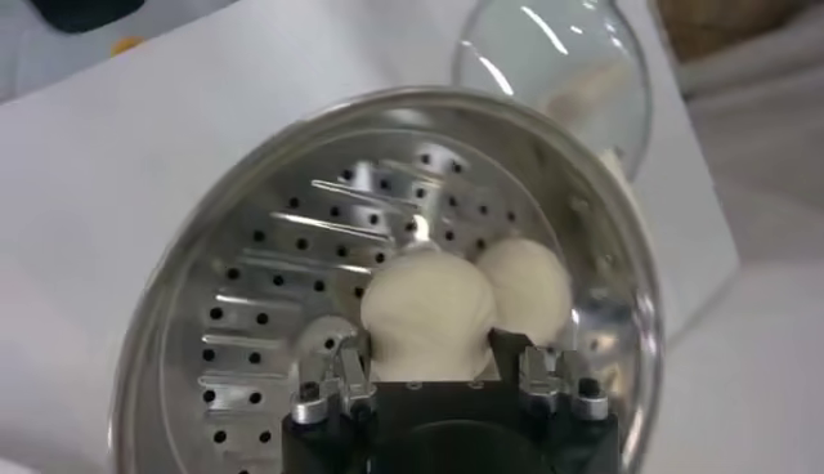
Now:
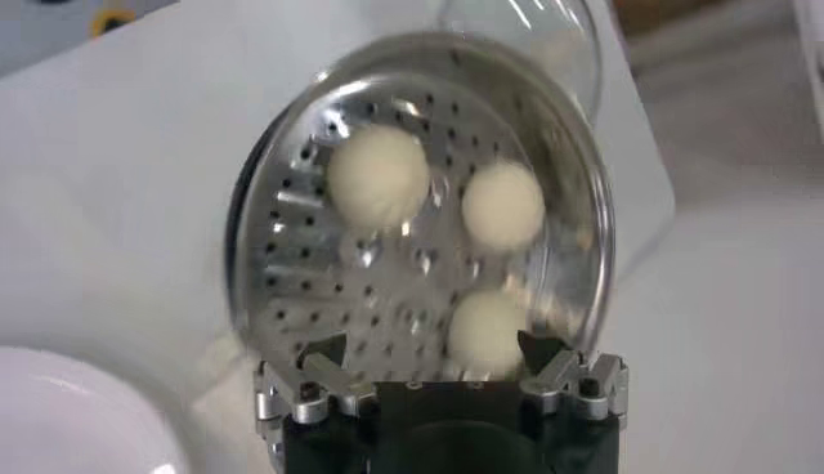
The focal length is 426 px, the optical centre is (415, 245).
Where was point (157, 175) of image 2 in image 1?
[122, 236]
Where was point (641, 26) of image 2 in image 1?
[699, 50]
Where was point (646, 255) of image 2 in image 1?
[702, 317]
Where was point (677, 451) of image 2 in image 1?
out of view
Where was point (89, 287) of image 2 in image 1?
[37, 364]
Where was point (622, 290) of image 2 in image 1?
[671, 360]
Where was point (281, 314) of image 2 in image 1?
[225, 432]
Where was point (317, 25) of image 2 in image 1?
[314, 62]
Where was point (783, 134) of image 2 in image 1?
out of view
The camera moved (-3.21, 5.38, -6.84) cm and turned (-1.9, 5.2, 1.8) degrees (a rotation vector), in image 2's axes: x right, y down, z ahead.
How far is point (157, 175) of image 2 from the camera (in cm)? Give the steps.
Same point in image 1: (122, 236)
Lens distortion: small
With the camera's turn undone = (122, 236) rotated by (1.9, -5.2, -1.8) degrees = (60, 231)
Parallax in x = 60 - 157 = -97 px
Pixels from centre = 60 - 415 = -355 px
Depth = (focal length * move right - pixels from centre * move ahead) / parallax = (426 * (-3.21) - (-355) * (-6.84)) / (-97) = (-1367.46 - 2428.2) / (-97) = -3795.66 / (-97) = 39.1 cm
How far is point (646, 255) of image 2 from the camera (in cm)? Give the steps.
Same point in image 1: (702, 317)
Lens distortion: small
With the camera's turn undone = (702, 317) rotated by (1.9, -5.2, -1.8) degrees = (650, 291)
Parallax in y = 291 - 255 = 36 px
Pixels from centre = 291 - 245 = 46 px
Depth = (focal length * move down - pixels from centre * move ahead) / parallax = (426 * 5.38 - 46 * (-6.84)) / 36 = (2291.88 - (-314.64)) / 36 = 2606.52 / 36 = 72.4 cm
